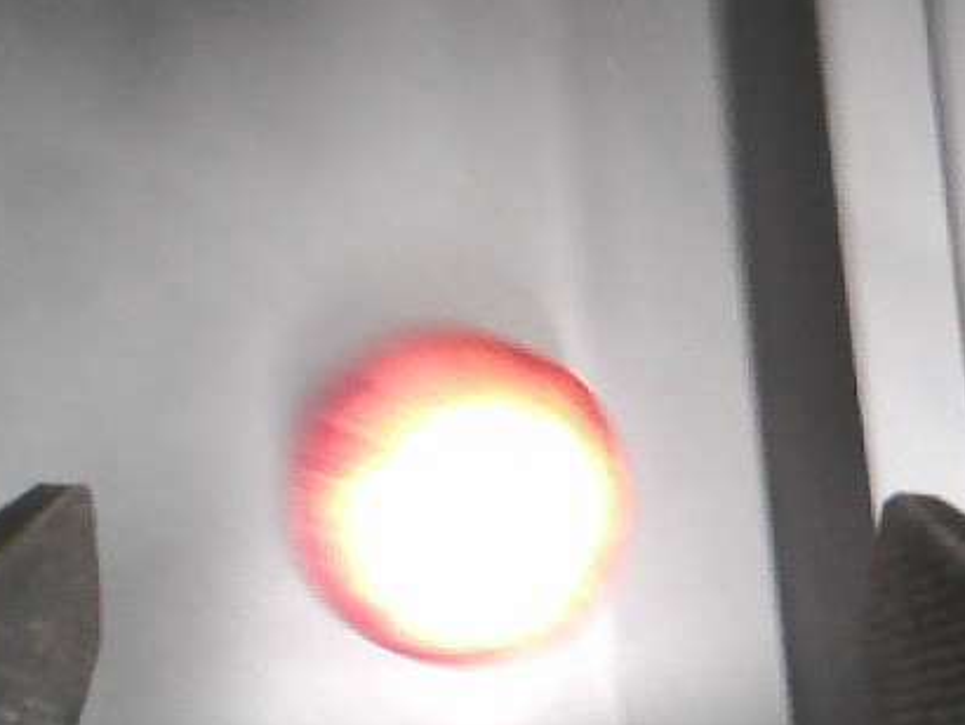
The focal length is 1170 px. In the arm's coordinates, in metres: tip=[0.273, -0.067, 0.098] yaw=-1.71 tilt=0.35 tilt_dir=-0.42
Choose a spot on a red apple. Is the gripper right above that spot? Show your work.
Red apple: at (460, 497)
Where the gripper would land: (416, 401)
Error right in the picture ~ 0.010 m
Error up in the picture ~ -0.020 m
Picture right, in the arm's axes = (cos(yaw), sin(yaw)) = (cos(-1.71), sin(-1.71)) = (-0.139, -0.990)
Picture up, in the arm's axes = (-sin(yaw), cos(yaw)) = (0.990, -0.139)
Move = error right * picture right + error up * picture up = 0.010 * (-0.139, -0.990) + (-0.020) * (0.990, -0.139) = (-0.021, -0.007) m
New position = tip + move = (0.273, -0.067) + (-0.021, -0.007) = (0.252, -0.074) m
Length of the move = sqrt((-0.021)**2 + (-0.007)**2) = 0.022 m
Lined up (within 0.02 m)? 0.022 >= 0.02, so no
